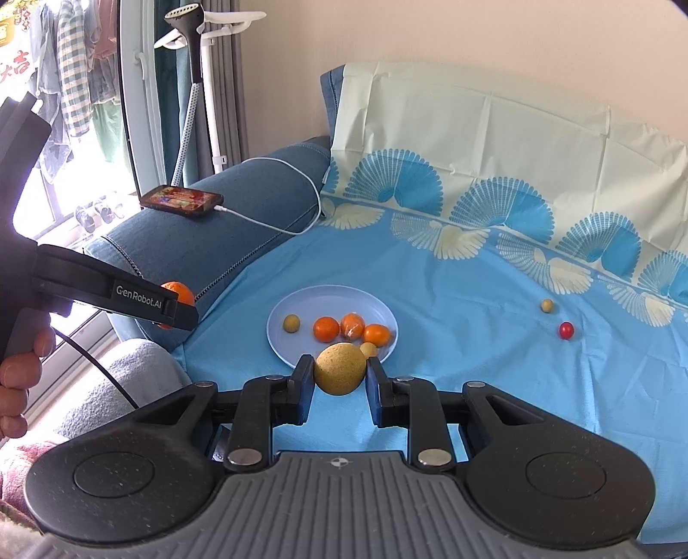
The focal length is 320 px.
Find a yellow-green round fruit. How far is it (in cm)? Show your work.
Pixel: (340, 365)
Opposite edges: (315, 366), (365, 371)
Size in the image = sqrt((365 - 315)**2 + (371 - 366)**2) = 50 px
True size ~ 2.0 cm
Depth = focal length * true size / size in the image = 320 * 2.0 / 50 = 12.8 cm
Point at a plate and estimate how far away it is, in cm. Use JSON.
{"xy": [316, 301], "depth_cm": 55.5}
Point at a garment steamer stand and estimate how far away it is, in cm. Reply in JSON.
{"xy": [235, 22], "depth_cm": 63.6}
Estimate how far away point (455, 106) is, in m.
0.676
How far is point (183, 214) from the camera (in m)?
0.494
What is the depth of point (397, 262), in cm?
67.0
